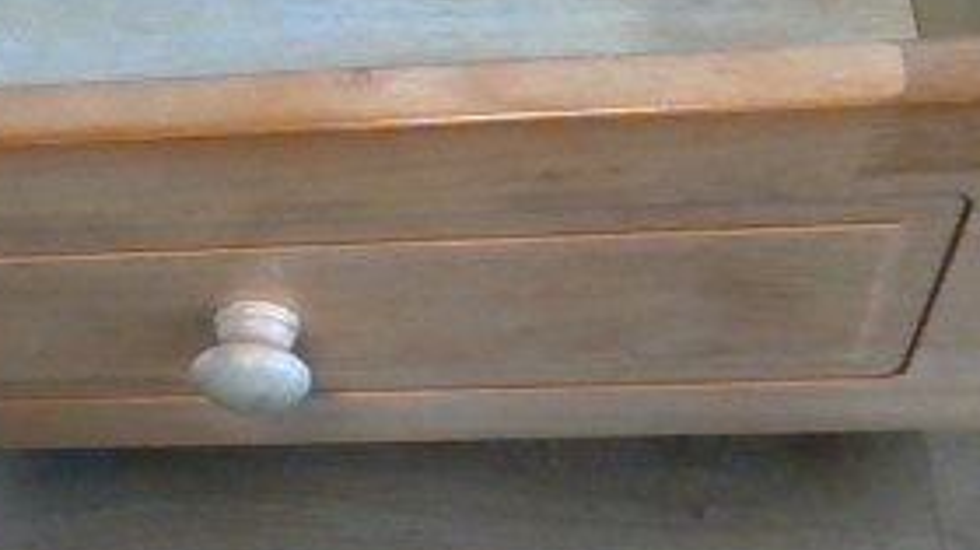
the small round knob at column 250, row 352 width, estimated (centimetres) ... 2
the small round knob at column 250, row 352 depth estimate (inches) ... 12
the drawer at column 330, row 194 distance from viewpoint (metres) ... 0.26
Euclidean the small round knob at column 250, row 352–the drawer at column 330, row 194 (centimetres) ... 5
